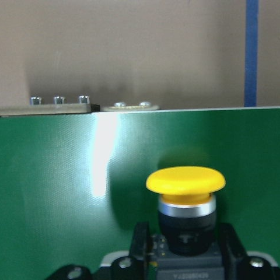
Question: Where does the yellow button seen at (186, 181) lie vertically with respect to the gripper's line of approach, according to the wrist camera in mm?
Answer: Up: 40 millimeters.

